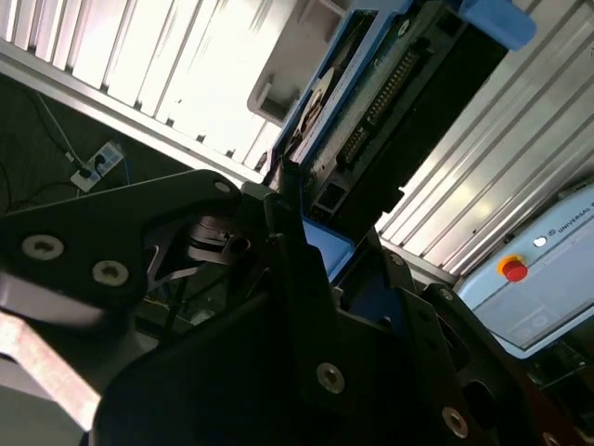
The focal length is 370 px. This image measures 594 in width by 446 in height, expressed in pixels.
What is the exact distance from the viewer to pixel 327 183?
12.9cm

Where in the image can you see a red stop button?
[512,269]

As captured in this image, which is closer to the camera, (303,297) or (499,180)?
(303,297)

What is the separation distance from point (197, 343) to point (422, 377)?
0.154 feet

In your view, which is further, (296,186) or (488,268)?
(488,268)

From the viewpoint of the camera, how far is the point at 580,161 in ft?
1.560

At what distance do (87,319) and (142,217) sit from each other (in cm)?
2.8

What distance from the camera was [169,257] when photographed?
103 millimetres

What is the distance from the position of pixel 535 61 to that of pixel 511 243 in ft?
0.754

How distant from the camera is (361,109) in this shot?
0.127 meters

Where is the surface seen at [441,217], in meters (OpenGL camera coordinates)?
(0.205, 0.003, -0.517)

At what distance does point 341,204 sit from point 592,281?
1.977 feet

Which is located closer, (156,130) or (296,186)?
(296,186)

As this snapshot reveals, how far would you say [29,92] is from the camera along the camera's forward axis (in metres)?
1.200

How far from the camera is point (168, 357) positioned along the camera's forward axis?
6.5cm

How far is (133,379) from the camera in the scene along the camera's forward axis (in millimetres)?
59

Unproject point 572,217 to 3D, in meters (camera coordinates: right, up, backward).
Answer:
(0.360, 0.003, -0.473)

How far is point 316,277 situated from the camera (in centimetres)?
9.0
